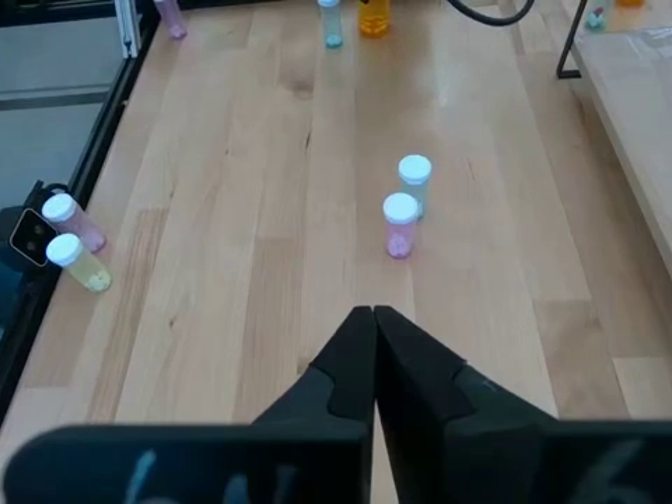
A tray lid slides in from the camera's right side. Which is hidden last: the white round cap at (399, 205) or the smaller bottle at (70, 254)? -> the smaller bottle
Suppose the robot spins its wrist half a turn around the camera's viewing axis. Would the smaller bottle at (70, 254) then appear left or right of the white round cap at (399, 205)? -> right
